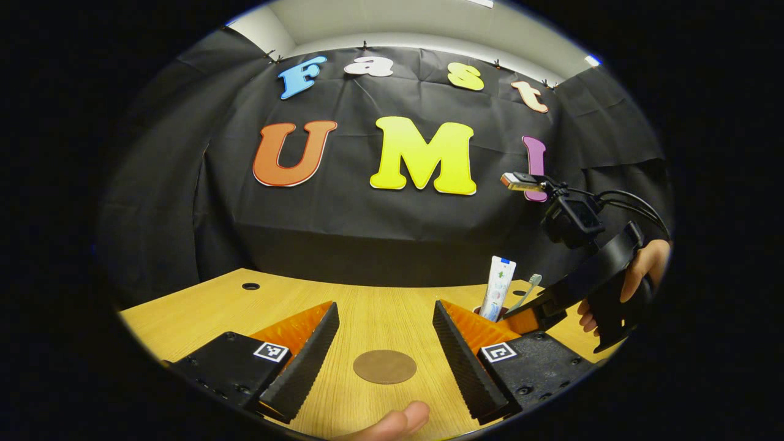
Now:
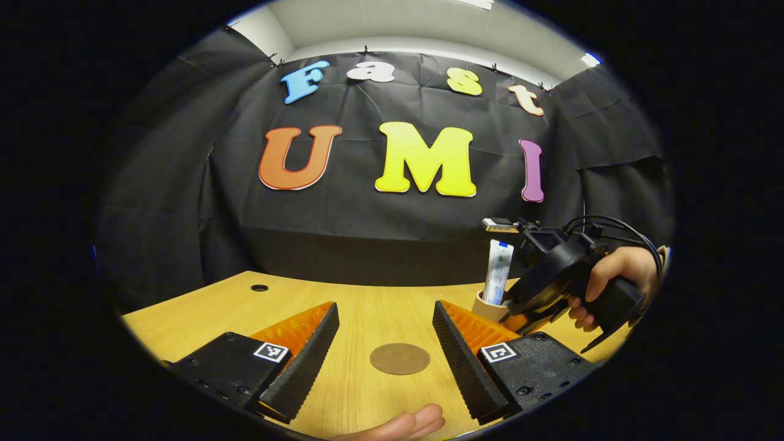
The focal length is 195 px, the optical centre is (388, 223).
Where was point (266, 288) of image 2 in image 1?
[257, 286]
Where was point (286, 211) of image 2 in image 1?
[279, 208]
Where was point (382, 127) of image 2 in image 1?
[379, 122]
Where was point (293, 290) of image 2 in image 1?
[284, 289]
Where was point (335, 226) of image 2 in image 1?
[329, 224]
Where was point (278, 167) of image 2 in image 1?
[272, 163]
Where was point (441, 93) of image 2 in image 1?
[442, 88]
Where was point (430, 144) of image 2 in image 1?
[428, 140]
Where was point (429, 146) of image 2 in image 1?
[427, 141]
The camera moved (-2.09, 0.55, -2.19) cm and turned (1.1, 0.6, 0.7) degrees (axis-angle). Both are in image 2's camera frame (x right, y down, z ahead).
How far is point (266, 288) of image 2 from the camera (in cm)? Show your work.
Match in image 1: (257, 286)
Lens distortion: too large to triangulate
Estimated depth ≈ 42.9 cm
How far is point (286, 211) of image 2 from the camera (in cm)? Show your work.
Match in image 1: (279, 208)
Lens distortion: too large to triangulate
Estimated depth ≈ 54.1 cm
